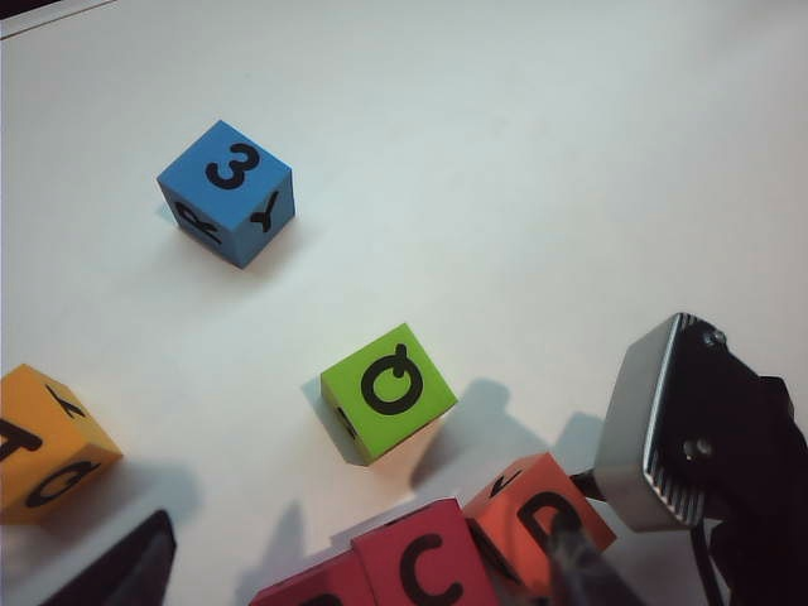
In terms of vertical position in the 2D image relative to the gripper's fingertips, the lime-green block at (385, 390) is further up.
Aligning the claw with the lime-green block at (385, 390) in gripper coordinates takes 0.7cm left and 9.7cm down.
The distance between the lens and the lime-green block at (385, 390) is 28.5cm.
